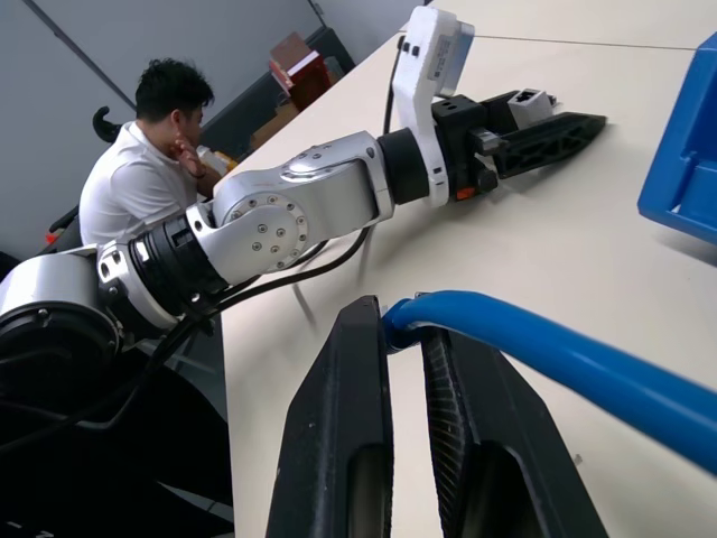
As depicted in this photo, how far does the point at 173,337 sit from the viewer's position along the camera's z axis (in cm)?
29.9

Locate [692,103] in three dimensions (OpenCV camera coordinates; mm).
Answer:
(131, -64, 168)

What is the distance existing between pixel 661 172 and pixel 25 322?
0.314 meters

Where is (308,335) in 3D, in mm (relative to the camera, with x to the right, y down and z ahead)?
(-32, 48, 327)

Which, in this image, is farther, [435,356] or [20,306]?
[20,306]

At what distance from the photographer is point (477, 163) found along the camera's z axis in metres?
0.282

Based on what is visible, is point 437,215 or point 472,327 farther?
point 437,215

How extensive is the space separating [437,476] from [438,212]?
0.262 metres

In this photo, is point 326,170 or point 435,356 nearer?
point 435,356

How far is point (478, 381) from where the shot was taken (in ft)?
0.222

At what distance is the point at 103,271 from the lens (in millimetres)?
266

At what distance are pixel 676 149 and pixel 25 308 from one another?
0.319m

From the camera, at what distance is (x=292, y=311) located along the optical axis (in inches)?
14.00

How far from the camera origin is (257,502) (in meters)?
0.264

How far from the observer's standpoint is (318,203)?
10.84 inches

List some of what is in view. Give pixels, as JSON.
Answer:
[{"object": "person", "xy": [147, 156]}]

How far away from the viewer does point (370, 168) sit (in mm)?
279

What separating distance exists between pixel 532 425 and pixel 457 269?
0.215m
